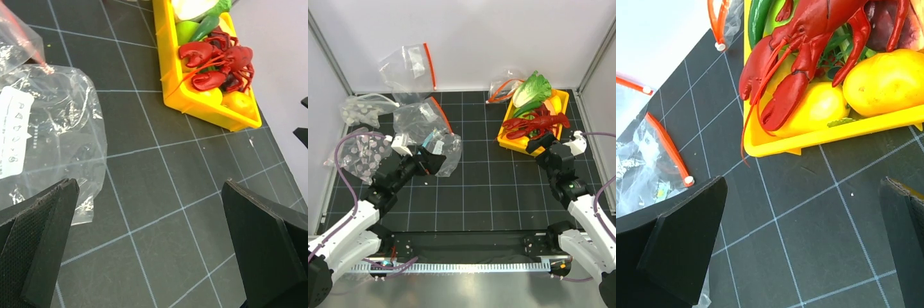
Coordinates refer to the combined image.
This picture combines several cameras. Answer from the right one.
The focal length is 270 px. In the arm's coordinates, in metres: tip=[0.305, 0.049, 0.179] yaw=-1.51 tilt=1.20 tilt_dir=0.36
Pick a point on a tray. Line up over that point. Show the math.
Tray: at (816, 135)
Going straight down, the gripper lands at: (899, 200)
Error right in the picture ≈ -0.057 m
Error up in the picture ≈ 0.064 m
Picture right, in the arm's axes = (cos(yaw), sin(yaw)) = (cos(-1.51), sin(-1.51)) = (0.061, -0.998)
Picture up, in the arm's axes = (-sin(yaw), cos(yaw)) = (0.998, 0.061)
Move = error right · picture right + error up · picture up = -0.057 · (0.061, -0.998) + 0.064 · (0.998, 0.061) = (0.060, 0.061) m
Target = tip + move = (0.305, 0.049) + (0.060, 0.061) = (0.365, 0.110) m
Length of the move = √(0.060² + 0.061²) = 0.086 m
Already lined up (within 0.02 m)? 0.086 ≥ 0.02, so no
